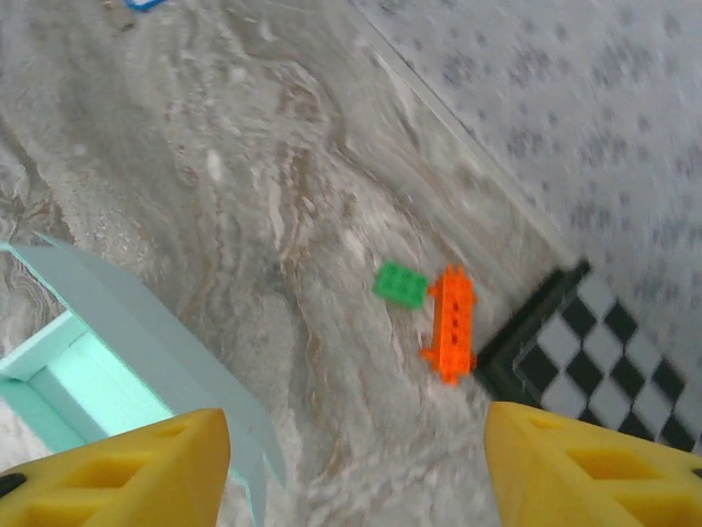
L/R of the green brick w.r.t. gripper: Right.
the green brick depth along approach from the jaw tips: 29.3 centimeters.
